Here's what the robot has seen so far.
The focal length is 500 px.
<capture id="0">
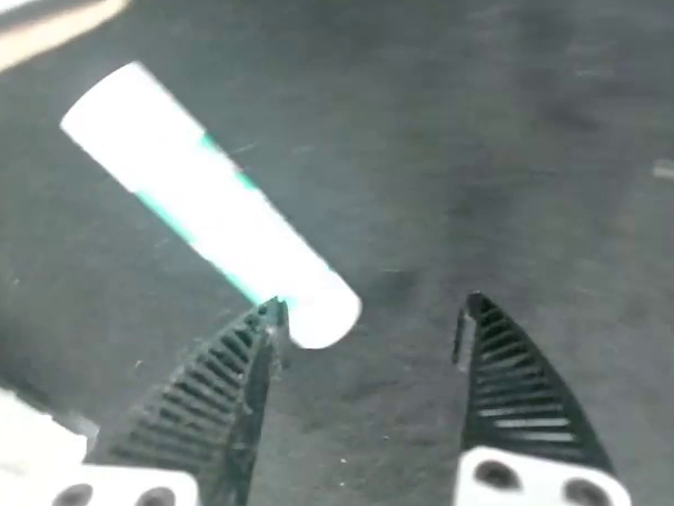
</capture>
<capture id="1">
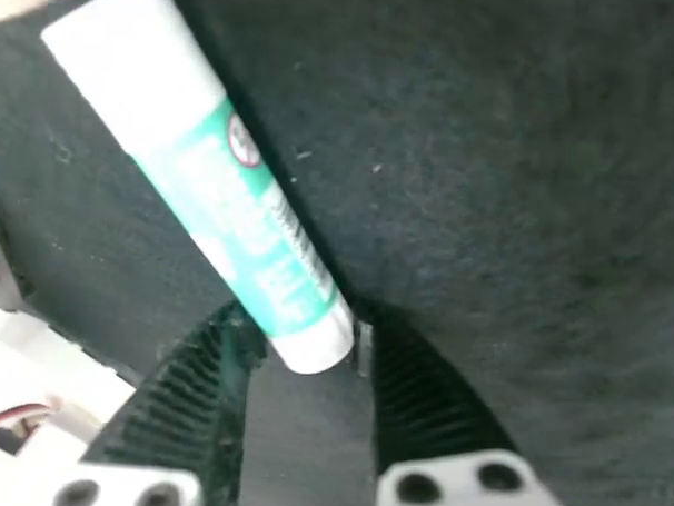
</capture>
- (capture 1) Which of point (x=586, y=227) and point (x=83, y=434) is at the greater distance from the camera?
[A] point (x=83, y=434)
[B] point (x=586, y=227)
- [A]
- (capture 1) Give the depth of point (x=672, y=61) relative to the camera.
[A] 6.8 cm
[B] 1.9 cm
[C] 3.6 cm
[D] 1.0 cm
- [A]
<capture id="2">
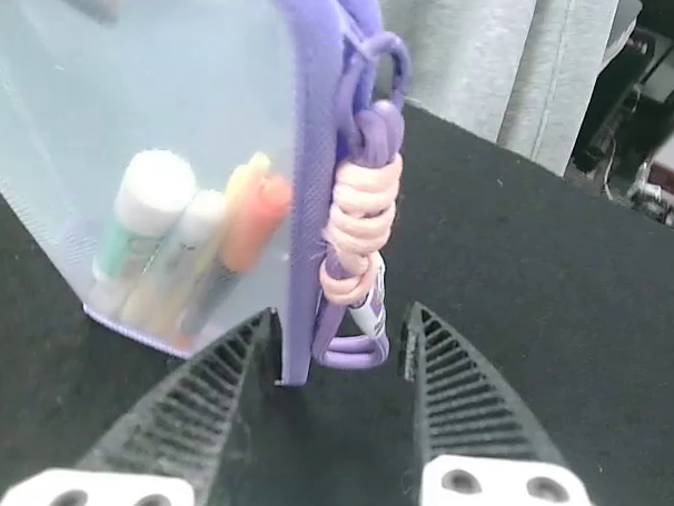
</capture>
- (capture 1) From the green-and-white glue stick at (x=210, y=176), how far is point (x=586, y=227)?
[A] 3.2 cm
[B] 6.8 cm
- [B]
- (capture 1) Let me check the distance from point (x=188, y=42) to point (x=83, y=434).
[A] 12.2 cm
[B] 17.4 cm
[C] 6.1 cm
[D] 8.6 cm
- [B]
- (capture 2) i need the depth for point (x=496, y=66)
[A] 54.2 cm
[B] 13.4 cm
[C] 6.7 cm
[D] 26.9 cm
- [A]
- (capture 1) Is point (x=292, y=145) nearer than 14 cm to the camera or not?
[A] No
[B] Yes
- [B]
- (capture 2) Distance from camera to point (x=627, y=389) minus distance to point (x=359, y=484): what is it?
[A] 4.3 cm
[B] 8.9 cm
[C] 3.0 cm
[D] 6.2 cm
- [A]
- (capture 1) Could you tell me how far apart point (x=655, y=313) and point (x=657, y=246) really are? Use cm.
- 1.6 cm
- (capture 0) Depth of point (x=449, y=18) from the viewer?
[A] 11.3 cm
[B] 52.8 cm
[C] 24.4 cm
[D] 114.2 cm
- [A]
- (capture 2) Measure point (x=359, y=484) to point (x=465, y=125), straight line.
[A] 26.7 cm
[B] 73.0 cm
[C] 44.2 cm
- [C]
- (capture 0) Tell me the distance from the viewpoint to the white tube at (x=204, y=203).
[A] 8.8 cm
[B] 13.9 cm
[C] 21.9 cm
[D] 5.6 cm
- [B]
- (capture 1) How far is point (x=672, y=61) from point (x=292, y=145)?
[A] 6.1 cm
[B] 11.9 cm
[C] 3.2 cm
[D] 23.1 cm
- [A]
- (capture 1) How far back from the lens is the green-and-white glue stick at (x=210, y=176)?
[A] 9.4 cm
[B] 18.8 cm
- [A]
